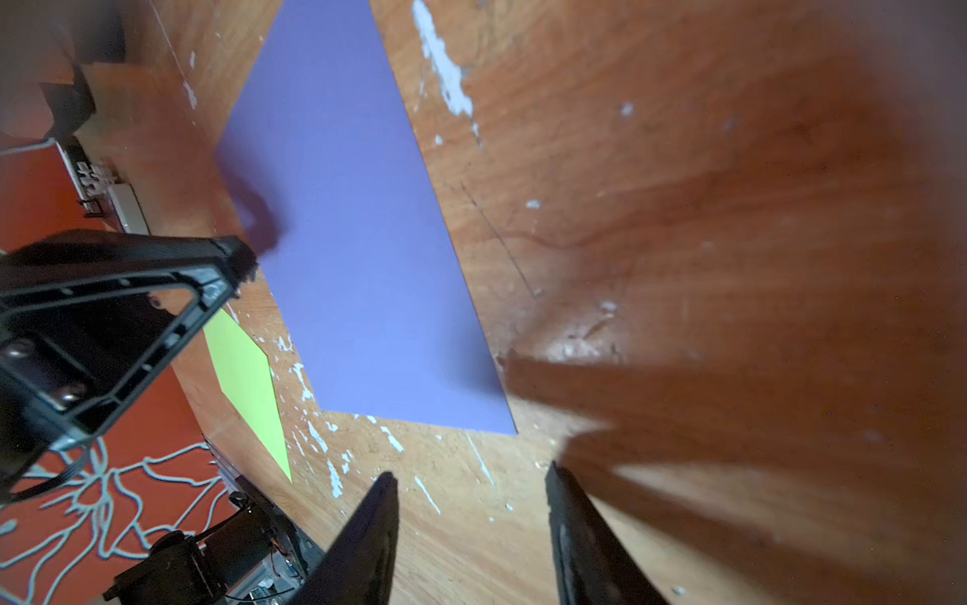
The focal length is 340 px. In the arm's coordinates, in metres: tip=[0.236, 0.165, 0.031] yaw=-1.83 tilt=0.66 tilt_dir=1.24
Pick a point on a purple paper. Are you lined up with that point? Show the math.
Purple paper: pixel (320, 160)
Spot straight below the gripper: (514, 442)
Gap right in the picture ≈ -0.086 m
Gap up in the picture ≈ 0.076 m
Picture right, in the arm's axes = (cos(yaw), sin(yaw)) = (cos(-1.83), sin(-1.83)) = (-0.256, -0.967)
Picture up, in the arm's axes = (-sin(yaw), cos(yaw)) = (0.967, -0.256)
Move = gap right * picture right + gap up * picture up = -0.086 * (-0.256, -0.967) + 0.076 * (0.967, -0.256) = (0.096, 0.064) m
Target = tip + move = (0.236, 0.165) + (0.096, 0.064) = (0.332, 0.229) m
Distance to move = sqrt(0.096^2 + 0.064^2) = 0.115 m
Lined up (within 0.02 m)? 0.115 >= 0.02, so no
